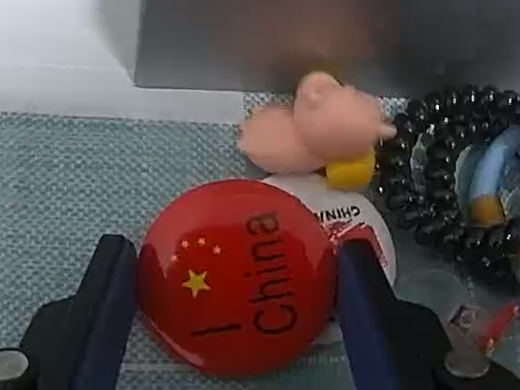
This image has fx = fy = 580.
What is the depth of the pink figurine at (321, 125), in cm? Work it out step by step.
True size ≈ 3.0 cm
Edges: (261, 168), (366, 94)
Size in pixels = √((366 − 261)² + (168 − 94)²) = 128 px
Distance = focal length × true size ÷ size in pixels = 580 × 3.0 ÷ 128 = 13.6 cm
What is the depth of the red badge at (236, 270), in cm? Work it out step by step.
True size ≈ 4.0 cm
Edges: (236, 180), (236, 376)
Size in pixels = 376 − 180 = 196 px
Distance = focal length × true size ÷ size in pixels = 580 × 4.0 ÷ 196 = 11.8 cm
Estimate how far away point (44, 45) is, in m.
0.15
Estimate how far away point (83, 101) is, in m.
0.14
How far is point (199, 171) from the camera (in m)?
0.14
